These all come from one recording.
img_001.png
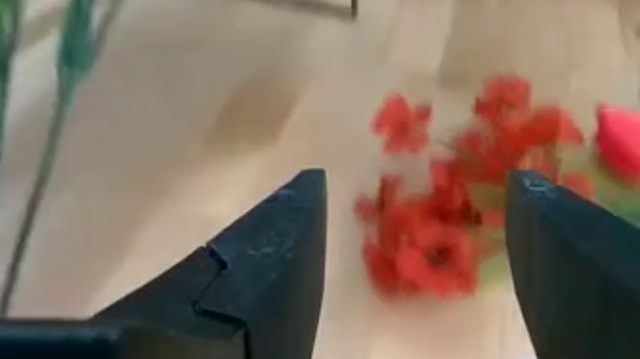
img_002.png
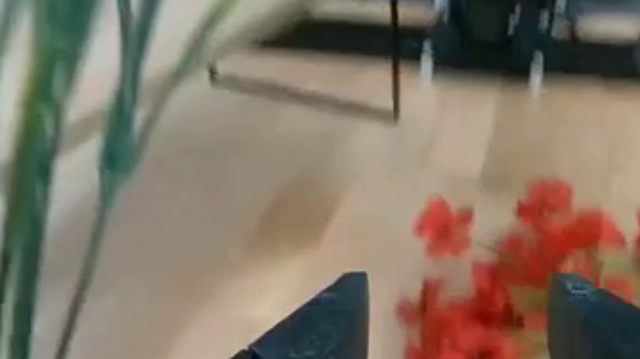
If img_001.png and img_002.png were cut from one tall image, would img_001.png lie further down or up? Down
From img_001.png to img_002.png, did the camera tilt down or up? Up
